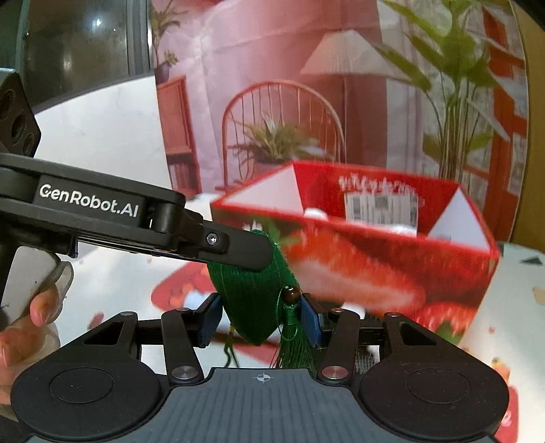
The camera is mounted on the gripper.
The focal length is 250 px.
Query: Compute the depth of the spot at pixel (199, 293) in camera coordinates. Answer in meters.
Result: 0.34 m.
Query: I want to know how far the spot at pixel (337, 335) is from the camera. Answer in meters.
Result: 0.07 m.
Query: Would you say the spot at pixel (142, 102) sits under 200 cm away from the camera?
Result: Yes.
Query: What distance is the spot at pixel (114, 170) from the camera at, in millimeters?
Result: 1043 mm.
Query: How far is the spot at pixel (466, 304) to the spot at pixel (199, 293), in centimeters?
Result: 32 cm.
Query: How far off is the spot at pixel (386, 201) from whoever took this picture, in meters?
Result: 0.38 m.
